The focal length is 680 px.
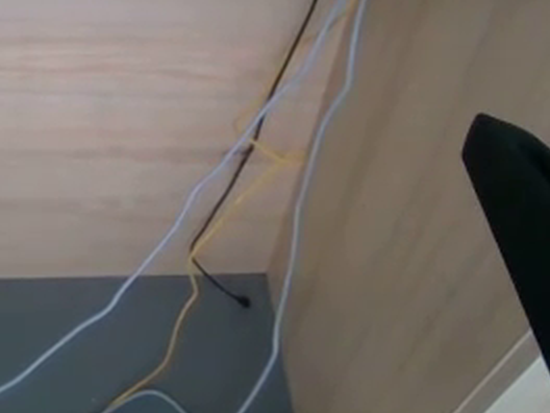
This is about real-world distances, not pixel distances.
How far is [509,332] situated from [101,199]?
67.0 centimetres

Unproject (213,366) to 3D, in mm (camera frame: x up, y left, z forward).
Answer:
(-268, 108, 1165)

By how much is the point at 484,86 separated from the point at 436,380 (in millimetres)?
296

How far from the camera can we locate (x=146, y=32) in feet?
2.81

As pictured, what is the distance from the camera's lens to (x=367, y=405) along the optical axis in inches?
34.91

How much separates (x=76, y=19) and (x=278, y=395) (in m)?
0.69

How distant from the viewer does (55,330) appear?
3.732ft

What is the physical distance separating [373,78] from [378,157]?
0.09 meters

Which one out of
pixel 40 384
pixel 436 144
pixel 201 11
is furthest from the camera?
pixel 40 384

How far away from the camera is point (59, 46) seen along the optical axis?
84.7cm

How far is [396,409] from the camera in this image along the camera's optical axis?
815mm

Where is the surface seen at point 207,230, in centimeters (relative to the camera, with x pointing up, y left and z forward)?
(-4.2, 11.9, 116.8)

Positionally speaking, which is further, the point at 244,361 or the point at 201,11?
the point at 244,361

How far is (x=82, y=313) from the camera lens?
116.4 centimetres

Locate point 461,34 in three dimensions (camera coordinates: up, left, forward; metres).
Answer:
(0.158, -0.168, 0.661)

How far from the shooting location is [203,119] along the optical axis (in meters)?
0.99

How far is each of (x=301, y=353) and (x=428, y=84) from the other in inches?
21.49

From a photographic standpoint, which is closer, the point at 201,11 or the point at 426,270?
the point at 426,270

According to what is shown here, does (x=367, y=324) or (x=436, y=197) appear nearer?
(x=436, y=197)

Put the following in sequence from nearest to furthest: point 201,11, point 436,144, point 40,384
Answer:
point 436,144 < point 201,11 < point 40,384

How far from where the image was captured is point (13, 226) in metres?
1.09

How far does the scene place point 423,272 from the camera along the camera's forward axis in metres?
0.74

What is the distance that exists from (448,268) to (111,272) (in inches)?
27.89
